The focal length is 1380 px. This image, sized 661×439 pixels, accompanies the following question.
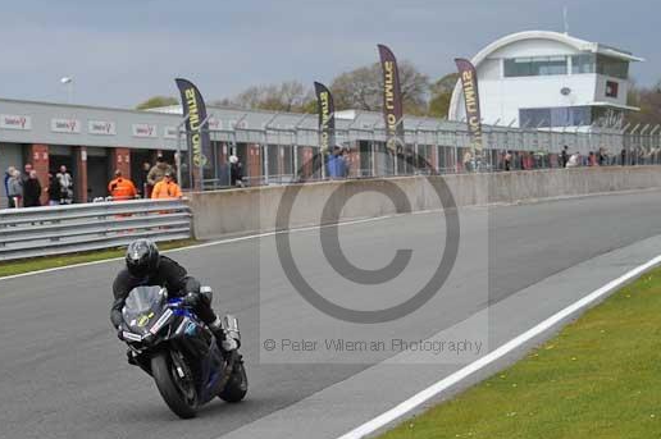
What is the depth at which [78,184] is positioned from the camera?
56643 mm

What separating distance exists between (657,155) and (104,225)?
34377 millimetres

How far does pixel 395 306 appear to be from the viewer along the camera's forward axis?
691 inches

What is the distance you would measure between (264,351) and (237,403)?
2.72 m

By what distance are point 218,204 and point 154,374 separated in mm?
19578

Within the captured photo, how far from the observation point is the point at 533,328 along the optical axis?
15.1 m

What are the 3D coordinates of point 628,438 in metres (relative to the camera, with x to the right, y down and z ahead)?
(1.80, 1.32, 8.29)

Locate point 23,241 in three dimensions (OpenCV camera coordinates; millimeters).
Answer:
(-5724, 409, 26034)

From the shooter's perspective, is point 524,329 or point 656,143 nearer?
point 524,329

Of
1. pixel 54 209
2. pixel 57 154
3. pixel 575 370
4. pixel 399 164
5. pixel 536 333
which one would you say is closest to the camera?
pixel 575 370

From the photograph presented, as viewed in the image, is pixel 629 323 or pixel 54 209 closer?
pixel 629 323

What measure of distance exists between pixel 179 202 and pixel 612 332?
16.4m

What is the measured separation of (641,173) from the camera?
52952 mm

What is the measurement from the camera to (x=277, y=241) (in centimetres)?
2725

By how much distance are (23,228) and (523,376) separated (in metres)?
16.0

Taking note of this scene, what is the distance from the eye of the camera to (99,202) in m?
28.1

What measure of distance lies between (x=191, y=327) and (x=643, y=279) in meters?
9.74

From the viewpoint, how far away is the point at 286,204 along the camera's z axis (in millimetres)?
33065

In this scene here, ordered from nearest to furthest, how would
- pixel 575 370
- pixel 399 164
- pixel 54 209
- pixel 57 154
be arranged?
pixel 575 370 < pixel 54 209 < pixel 399 164 < pixel 57 154

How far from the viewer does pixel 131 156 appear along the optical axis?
59.8 metres

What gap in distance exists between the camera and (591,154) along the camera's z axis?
171 feet

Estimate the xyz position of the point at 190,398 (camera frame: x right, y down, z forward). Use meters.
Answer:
(-1.11, 1.42, 10.99)

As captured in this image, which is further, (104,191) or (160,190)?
(104,191)
